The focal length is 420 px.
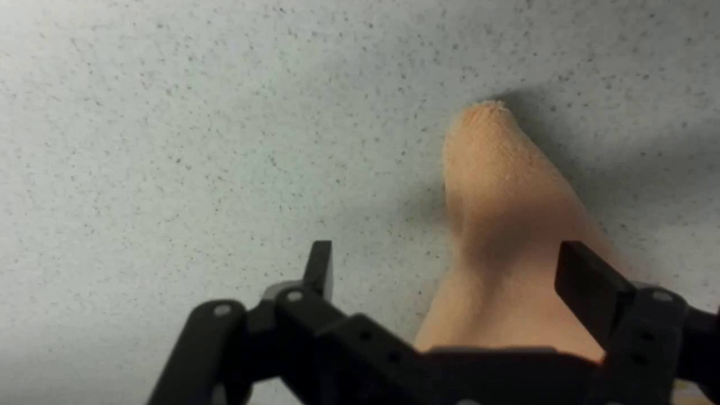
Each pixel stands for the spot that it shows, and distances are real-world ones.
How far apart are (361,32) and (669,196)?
0.519ft

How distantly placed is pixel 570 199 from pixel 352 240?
0.357 feet

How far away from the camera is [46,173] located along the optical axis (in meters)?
0.226

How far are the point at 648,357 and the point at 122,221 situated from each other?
250mm

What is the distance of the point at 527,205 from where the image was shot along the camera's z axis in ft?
0.581

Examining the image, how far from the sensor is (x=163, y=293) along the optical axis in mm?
270

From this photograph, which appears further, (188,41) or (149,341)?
(149,341)

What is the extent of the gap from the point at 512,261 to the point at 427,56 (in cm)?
9.6

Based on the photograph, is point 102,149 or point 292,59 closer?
point 292,59

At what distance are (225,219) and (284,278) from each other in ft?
0.166

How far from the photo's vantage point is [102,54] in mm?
185

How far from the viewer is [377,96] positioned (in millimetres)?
181

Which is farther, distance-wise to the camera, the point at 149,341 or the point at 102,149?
the point at 149,341

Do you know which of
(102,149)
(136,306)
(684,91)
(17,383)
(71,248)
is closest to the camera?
(684,91)

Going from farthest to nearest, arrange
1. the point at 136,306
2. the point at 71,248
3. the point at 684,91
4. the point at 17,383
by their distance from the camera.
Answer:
1. the point at 17,383
2. the point at 136,306
3. the point at 71,248
4. the point at 684,91

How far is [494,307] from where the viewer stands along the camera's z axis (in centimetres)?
18.9

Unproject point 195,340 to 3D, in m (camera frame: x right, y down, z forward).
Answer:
(-0.038, 0.032, 0.097)

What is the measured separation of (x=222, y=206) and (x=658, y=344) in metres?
0.196

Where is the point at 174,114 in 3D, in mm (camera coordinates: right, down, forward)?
(-88, -42, 198)

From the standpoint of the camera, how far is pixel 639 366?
3.22 inches

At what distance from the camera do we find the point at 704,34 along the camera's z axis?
15.4 centimetres

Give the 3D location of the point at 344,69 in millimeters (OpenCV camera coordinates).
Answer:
(-7, -56, 176)

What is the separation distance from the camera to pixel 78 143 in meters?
0.213
